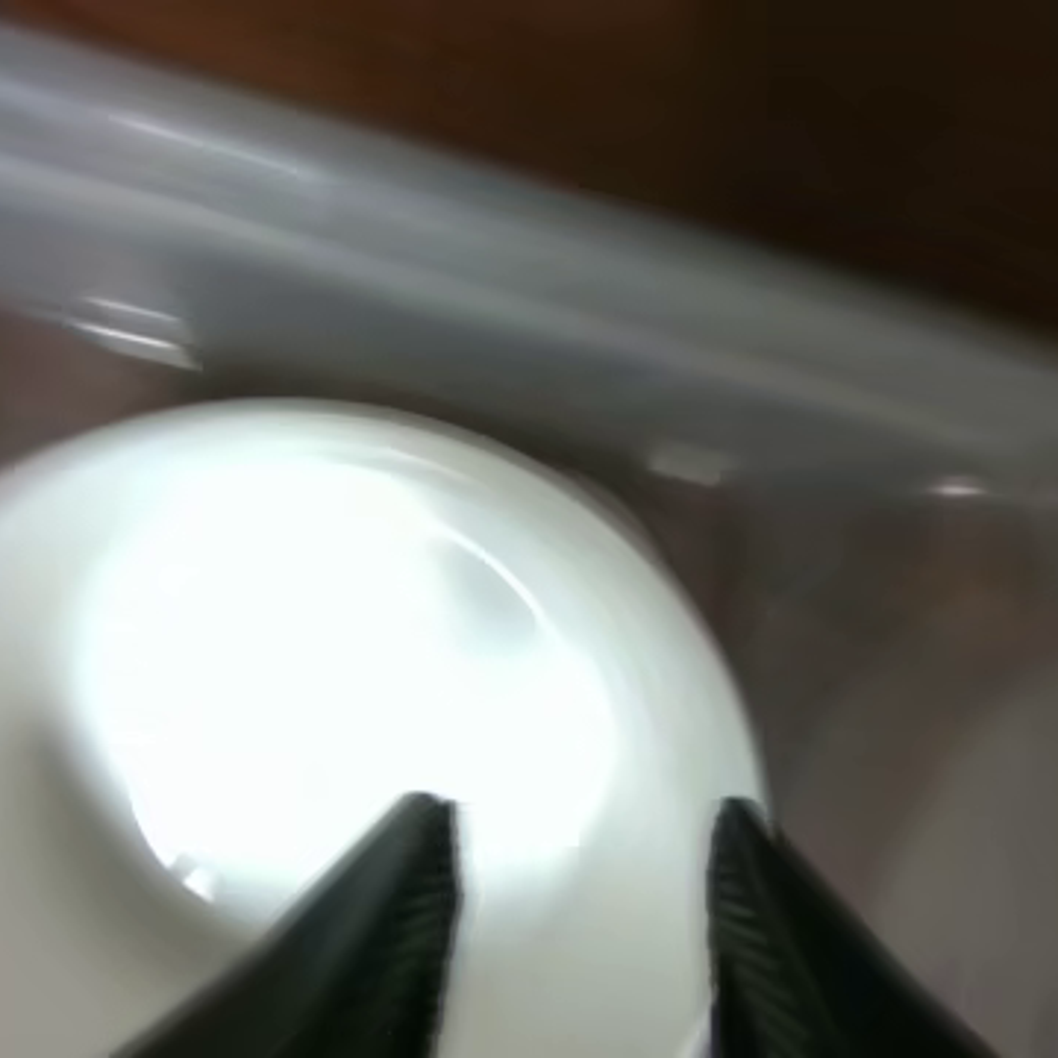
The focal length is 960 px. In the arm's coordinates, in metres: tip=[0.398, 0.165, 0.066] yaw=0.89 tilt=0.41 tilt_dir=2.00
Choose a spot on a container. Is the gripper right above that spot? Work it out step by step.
Container: at (33, 239)
Going straight down, the gripper lands at: (489, 697)
Offset right in the picture ≈ -0.073 m
Offset up in the picture ≈ 0.077 m
Picture right, in the arm's axes = (cos(yaw), sin(yaw)) = (cos(0.89), sin(0.89)) = (0.629, 0.777)
Picture up, in the arm's axes = (-sin(yaw), cos(yaw)) = (-0.777, 0.629)
Move = offset right * picture right + offset up * picture up = -0.073 * (0.629, 0.777) + 0.077 * (-0.777, 0.629) = (-0.106, -0.008) m
Target = tip + move = (0.398, 0.165) + (-0.106, -0.008) = (0.292, 0.157) m
Distance to move = sqrt((-0.106)^2 + (-0.008)^2) = 0.106 m
Lined up (within 0.02 m)? 0.106 >= 0.02, so no
